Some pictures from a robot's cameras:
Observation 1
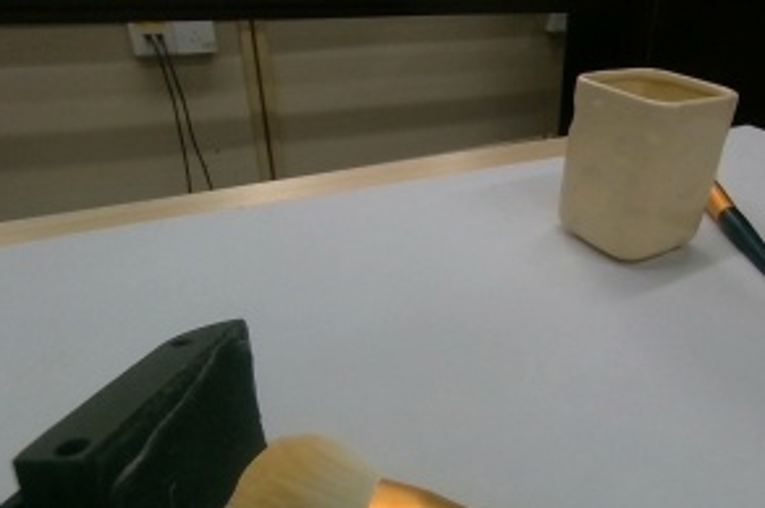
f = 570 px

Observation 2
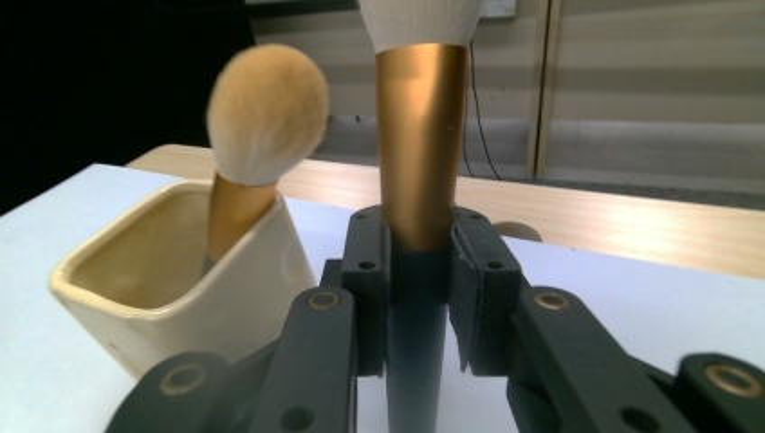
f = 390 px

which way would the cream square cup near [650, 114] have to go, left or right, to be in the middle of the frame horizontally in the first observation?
Left
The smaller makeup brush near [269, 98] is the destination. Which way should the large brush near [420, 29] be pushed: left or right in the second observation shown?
Left
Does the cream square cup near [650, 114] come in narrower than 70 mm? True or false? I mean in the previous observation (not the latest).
False
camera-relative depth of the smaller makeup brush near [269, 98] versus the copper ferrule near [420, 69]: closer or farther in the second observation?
Farther
